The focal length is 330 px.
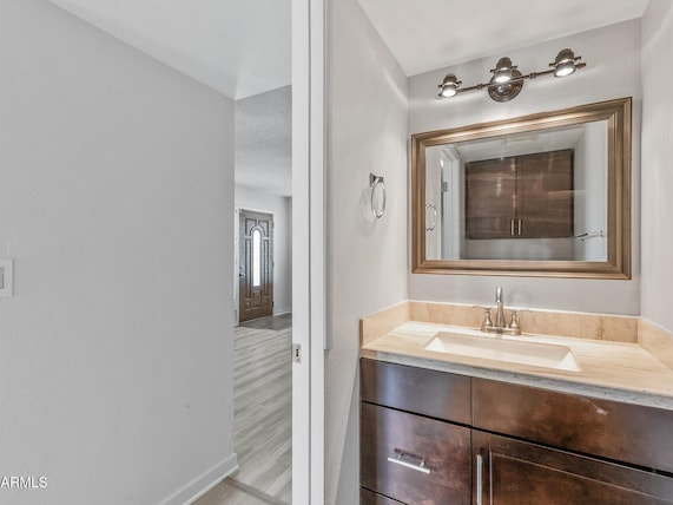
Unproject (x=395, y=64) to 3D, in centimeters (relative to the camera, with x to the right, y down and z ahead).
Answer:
(30, -95, 168)

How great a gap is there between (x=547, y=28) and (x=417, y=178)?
837 mm

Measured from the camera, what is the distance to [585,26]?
1.43 meters

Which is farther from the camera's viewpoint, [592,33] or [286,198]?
[286,198]

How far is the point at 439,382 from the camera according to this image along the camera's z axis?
3.79 ft

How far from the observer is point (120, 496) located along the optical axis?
1498mm

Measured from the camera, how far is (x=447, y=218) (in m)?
1.76

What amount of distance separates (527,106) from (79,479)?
8.35 ft

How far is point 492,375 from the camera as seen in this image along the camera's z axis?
1.09 m

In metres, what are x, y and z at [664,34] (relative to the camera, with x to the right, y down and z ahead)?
(1.15, -0.76, 1.15)

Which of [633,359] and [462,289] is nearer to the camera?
[633,359]

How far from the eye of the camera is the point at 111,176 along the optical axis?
1.49 m

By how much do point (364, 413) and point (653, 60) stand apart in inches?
68.2

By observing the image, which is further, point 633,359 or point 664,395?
point 633,359

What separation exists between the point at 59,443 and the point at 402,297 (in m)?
1.58

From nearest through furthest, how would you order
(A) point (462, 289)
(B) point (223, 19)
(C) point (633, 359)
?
1. (C) point (633, 359)
2. (B) point (223, 19)
3. (A) point (462, 289)

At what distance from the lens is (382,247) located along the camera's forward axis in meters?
1.53

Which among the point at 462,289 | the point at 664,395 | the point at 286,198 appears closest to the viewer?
the point at 664,395

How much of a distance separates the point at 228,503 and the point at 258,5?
2350 mm

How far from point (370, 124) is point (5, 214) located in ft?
4.55

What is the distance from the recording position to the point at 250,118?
9.10 ft

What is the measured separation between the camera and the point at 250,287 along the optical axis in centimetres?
612

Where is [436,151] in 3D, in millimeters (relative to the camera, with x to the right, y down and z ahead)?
(541, -543, 1784)
